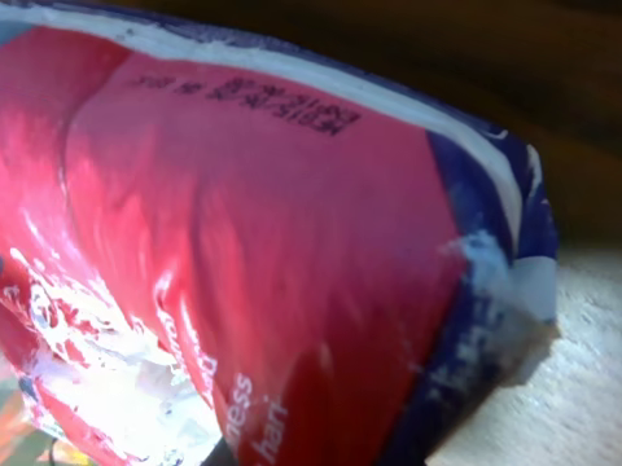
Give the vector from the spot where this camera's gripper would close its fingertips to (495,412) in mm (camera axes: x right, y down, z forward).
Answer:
(51, 11, 14)

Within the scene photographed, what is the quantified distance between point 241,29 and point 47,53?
0.041 metres

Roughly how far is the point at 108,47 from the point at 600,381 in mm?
118

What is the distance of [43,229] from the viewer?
0.079 metres

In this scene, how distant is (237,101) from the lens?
2.65 inches

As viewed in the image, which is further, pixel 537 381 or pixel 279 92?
pixel 537 381

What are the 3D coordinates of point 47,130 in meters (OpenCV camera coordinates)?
(-0.048, -0.019, 0.075)

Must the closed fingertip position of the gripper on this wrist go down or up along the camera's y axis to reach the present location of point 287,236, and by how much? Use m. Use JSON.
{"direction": "up", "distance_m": 0.034}

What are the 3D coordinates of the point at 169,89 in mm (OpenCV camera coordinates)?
(-25, -25, 72)

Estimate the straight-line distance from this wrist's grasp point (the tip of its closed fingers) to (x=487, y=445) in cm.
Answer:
6.2

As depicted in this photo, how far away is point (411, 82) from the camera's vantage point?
79 mm

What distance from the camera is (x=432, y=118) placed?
60 millimetres

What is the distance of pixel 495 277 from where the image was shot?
5.2 centimetres

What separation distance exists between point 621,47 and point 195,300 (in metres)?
0.070

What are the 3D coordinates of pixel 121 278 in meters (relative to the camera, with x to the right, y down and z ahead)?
(-0.033, 0.008, 0.071)

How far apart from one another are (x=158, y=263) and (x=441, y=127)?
0.046 meters

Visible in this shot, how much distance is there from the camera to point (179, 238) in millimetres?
62

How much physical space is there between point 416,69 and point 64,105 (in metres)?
0.065

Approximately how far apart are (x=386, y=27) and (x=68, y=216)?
2.64 inches

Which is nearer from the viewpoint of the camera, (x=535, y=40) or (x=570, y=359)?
(x=535, y=40)

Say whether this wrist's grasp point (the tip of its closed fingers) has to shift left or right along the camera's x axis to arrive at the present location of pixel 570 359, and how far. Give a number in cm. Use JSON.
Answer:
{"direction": "right", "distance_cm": 5.7}

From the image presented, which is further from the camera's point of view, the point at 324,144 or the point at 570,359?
the point at 570,359

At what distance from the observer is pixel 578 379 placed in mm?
89

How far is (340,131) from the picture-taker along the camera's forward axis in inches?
2.41

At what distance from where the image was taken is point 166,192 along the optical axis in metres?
0.064
